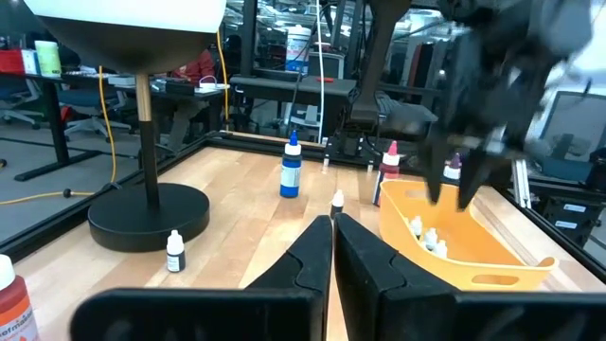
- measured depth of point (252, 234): 429 millimeters
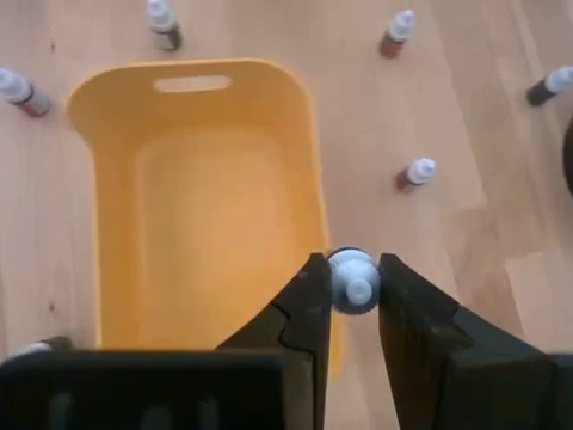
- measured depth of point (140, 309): 272 millimeters
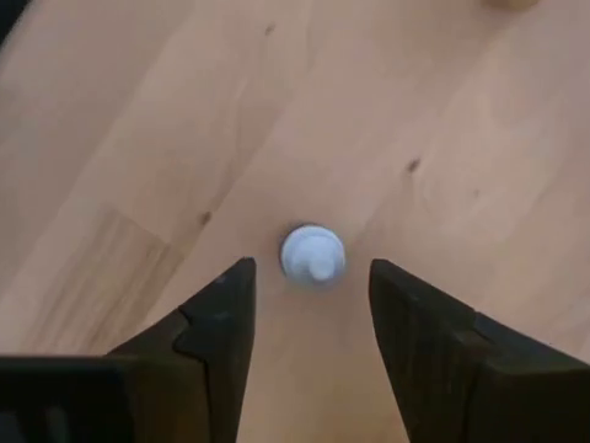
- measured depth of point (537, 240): 144 millimeters
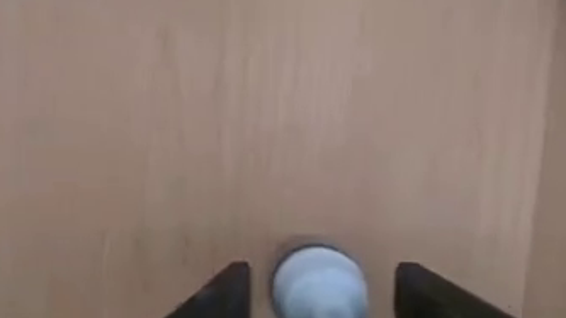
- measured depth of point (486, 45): 137 millimeters
